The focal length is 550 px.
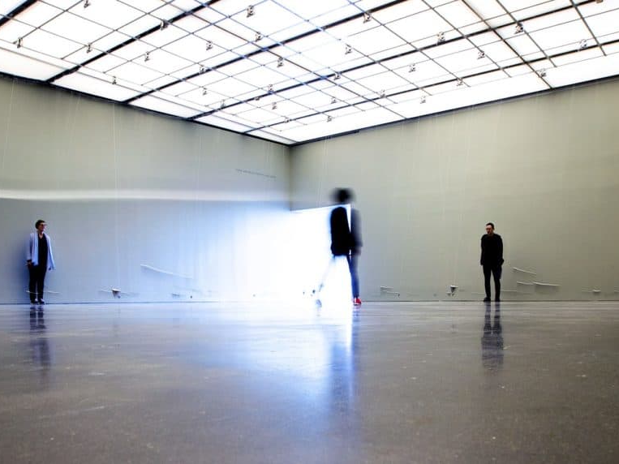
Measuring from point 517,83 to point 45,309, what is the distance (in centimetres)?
1562

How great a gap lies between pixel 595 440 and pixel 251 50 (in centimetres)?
1600

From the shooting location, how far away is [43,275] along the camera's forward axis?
52.6 feet

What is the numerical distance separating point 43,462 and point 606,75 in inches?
789

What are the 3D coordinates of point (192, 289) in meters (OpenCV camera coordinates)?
(-4.54, 2.22, 21.39)

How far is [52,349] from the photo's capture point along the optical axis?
7.15 ft

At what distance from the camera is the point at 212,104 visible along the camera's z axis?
20039mm

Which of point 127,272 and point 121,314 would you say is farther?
point 127,272

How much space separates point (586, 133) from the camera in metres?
18.0

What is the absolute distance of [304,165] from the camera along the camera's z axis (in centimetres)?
2544

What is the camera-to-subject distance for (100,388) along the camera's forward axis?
1.21 m

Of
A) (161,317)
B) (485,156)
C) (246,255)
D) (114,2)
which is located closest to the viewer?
(161,317)

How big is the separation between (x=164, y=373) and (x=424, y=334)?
1.74 metres

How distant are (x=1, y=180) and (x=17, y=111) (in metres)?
2.26

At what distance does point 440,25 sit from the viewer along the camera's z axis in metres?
14.3

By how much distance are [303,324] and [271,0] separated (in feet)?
35.5

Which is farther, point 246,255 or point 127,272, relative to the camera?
point 246,255

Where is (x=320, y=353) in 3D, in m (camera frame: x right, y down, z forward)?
(0.04, 0.44, 2.00)

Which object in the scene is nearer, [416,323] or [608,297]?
[416,323]

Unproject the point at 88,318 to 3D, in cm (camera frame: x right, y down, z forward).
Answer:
(-216, 85, 539)

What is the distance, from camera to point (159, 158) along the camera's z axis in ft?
68.5

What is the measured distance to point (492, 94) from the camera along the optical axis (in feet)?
62.8

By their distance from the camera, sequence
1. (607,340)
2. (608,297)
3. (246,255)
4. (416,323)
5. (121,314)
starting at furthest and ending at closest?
1. (246,255)
2. (608,297)
3. (121,314)
4. (416,323)
5. (607,340)
